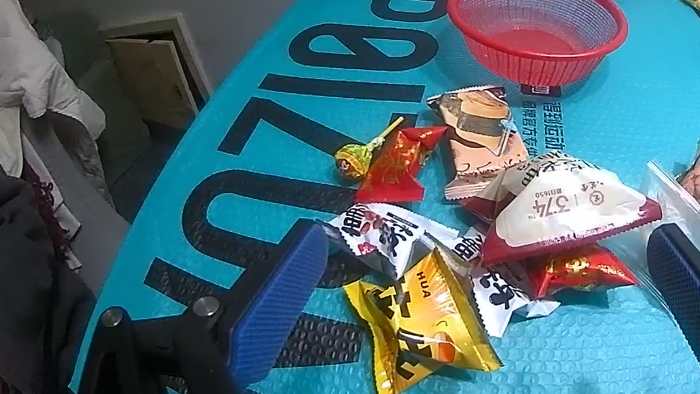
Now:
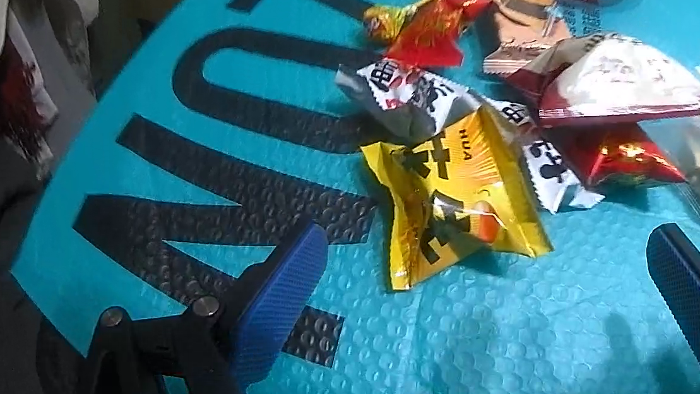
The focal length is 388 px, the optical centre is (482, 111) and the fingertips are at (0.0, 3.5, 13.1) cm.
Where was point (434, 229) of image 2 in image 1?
[403, 357]
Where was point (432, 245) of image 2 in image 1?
[404, 367]
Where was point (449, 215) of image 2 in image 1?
[412, 347]
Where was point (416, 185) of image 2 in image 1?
[387, 322]
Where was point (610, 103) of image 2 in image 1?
[548, 233]
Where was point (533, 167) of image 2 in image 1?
[482, 297]
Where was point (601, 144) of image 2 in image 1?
[547, 264]
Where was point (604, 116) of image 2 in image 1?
[542, 247]
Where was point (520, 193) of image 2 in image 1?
[472, 322]
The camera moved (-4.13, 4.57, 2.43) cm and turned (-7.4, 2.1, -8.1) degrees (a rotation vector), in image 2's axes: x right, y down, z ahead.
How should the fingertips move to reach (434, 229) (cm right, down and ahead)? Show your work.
In image 1: (403, 357)
Lens distortion: too large to triangulate
Estimated depth ≈ 15.0 cm
Right of the camera = (x − centre x) × depth / focal length = (434 − 482) × 15.0 / 388 = -1.9 cm
Down from the camera = (y − centre y) × depth / focal length = (229 − 111) × 15.0 / 388 = 4.6 cm
Offset = (right, down, depth) − fingertips = (-1.9, 4.6, 15.0) − (0.0, 3.5, 13.1) = (-1.9, 1.1, 1.9) cm
Between the fingers? no
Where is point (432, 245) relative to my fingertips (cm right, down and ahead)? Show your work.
In image 1: (404, 367)
Lens distortion: too large to triangulate
Estimated depth ≈ 15.1 cm
Right of the camera ≈ -2.1 cm
Down from the camera ≈ 5.5 cm
Offset = (right, down, depth) − fingertips = (-2.1, 5.5, 15.1) − (0.0, 3.5, 13.1) = (-2.1, 2.0, 2.0) cm
Between the fingers? no
